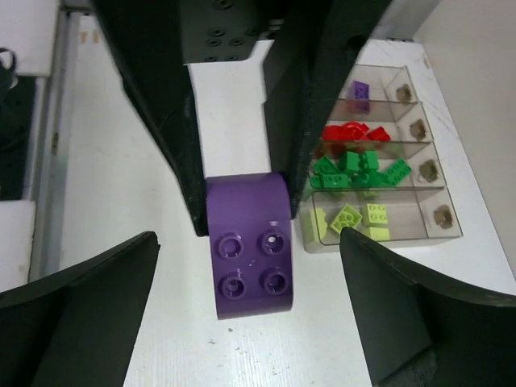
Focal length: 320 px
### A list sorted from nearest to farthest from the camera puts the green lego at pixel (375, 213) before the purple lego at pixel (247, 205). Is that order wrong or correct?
Wrong.

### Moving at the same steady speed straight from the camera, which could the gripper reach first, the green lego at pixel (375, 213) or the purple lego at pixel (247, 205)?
The purple lego.

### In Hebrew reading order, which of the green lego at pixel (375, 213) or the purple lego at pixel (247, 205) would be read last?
The purple lego.

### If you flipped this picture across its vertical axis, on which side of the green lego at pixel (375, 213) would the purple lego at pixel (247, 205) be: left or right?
Right.

